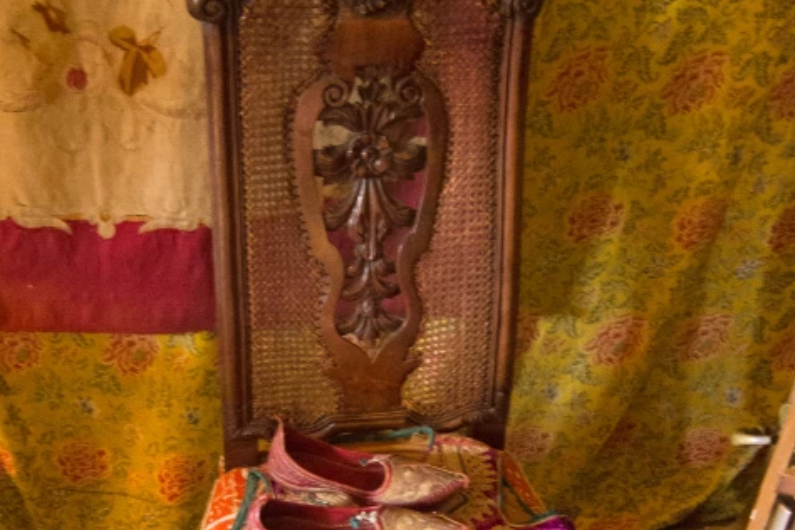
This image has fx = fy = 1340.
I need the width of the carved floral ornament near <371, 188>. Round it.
It's about 10 centimeters across.
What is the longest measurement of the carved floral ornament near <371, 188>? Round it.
31 centimeters, roughly.
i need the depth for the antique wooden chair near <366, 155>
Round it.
Around 145 centimeters.
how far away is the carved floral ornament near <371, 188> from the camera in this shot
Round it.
Maybe 147 centimeters.
